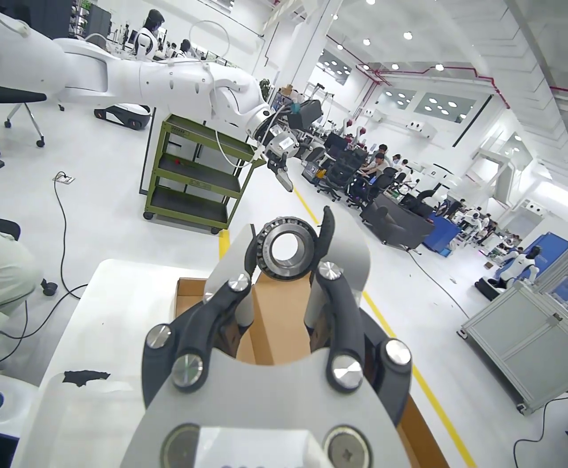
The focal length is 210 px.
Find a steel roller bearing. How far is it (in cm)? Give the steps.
Pixel: (296, 267)
Opposite edges: (279, 279), (291, 217)
Apparent span = sqrt((291 - 279)^2 + (279 - 217)^2) = 63 px
True span ≈ 3.7 cm
Distance = focal length * true span / apparent span = 210 * 3.7 / 63 = 12.3 cm
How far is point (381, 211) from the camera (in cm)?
333.9
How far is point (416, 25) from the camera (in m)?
4.09
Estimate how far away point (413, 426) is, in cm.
32.9
